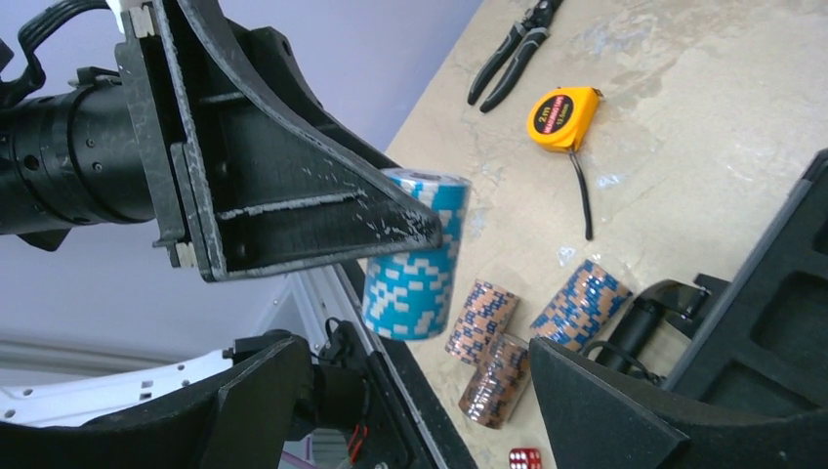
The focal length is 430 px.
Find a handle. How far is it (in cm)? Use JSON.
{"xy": [536, 36], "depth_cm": 44.8}
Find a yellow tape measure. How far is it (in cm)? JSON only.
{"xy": [561, 114], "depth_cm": 37.7}
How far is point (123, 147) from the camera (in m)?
0.158
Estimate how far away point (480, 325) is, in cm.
35.0
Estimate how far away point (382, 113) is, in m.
0.606
